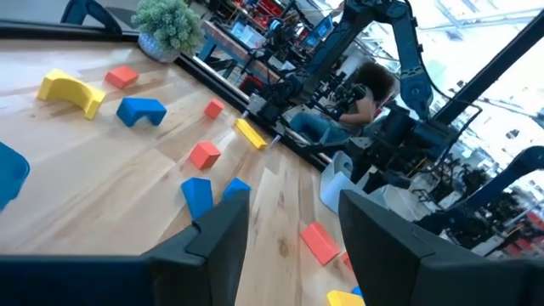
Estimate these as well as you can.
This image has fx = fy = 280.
In a mirror-image copy of this photo, is the yellow arch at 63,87 to the right or left of the blue bar-shaped block at 235,183?
A. right
B. left
Answer: A.
If this photo were printed across a two-page spread, which page would the yellow arch be on, left or right?
A. left
B. right
Answer: A.
